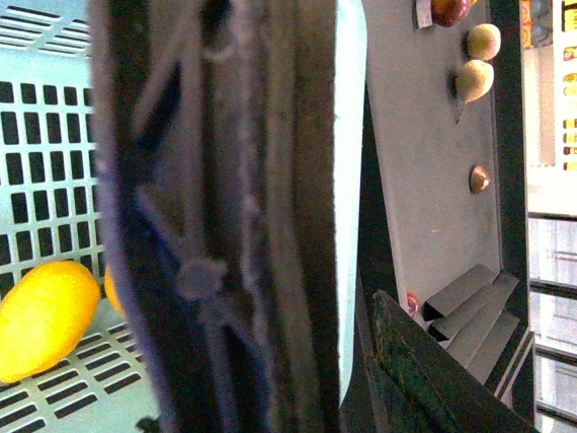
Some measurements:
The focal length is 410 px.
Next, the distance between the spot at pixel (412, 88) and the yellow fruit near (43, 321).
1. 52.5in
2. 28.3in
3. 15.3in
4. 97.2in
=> 2
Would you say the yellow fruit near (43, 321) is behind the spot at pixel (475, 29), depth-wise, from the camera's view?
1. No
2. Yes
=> 1
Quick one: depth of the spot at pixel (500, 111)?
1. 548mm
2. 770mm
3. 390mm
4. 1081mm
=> 4
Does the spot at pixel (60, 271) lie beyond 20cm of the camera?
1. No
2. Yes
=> 2
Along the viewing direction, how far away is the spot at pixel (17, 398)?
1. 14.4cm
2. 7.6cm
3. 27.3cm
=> 3
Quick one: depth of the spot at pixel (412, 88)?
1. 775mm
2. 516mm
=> 1
